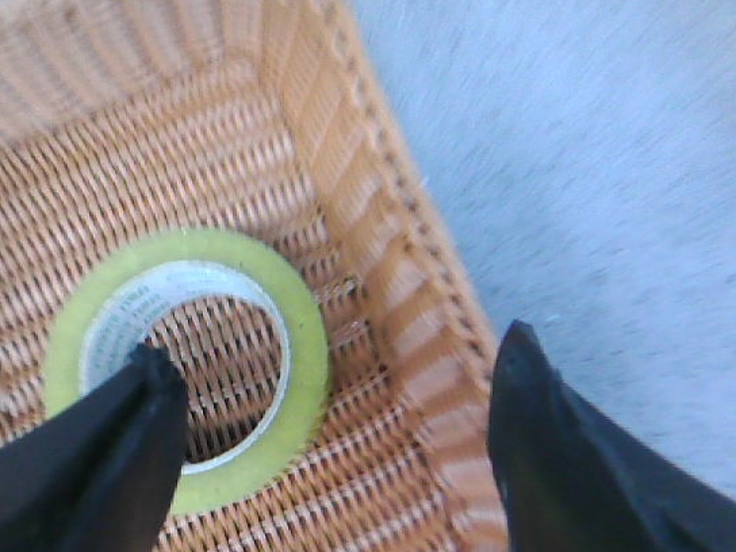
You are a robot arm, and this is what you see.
- Is the separation between pixel (706, 514) and the camera under 9 cm?
= yes
- What distance separates pixel (636, 544) from the camera (cm)? Leave out the unit.
= 7.3
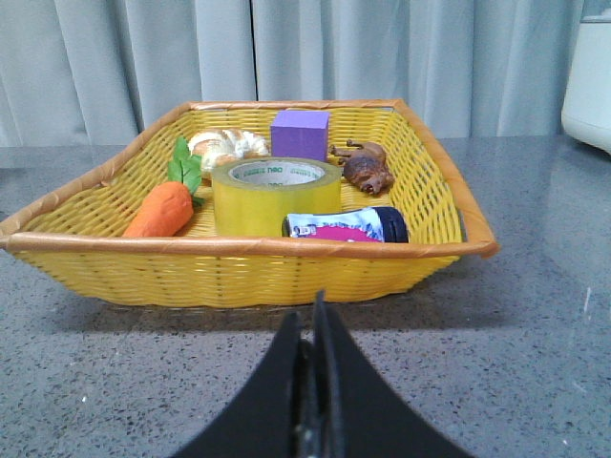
- Is the separation between the tape at (275, 194) and the camera under 61 cm?
= yes
- What distance separates the purple cube at (301, 134) from the camera (cm)? Leave out the unit.
= 50.6
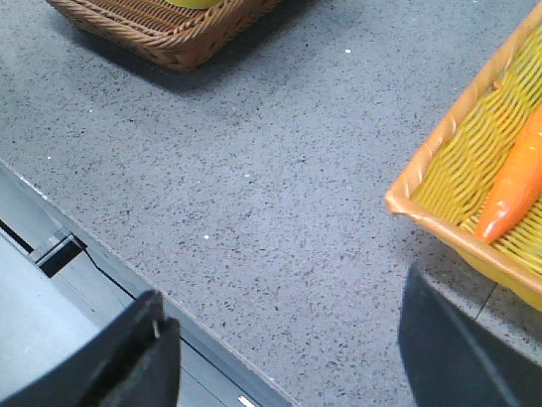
- Is the separation between the carrot at (532, 164) and the camera under 69 cm?
= yes
- What distance separates pixel (262, 114) from the camera (cm)? Leave out the unit.
= 42.7
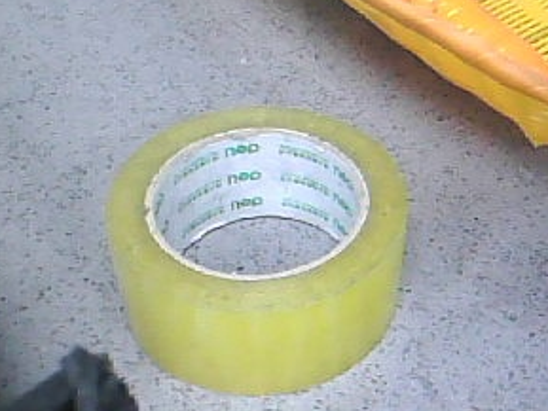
- Is the separation between pixel (283, 137) and the camera under 20 cm?
= no
- What distance separates pixel (440, 322) from the camera (cm)? Leave out the unit.
= 36.4
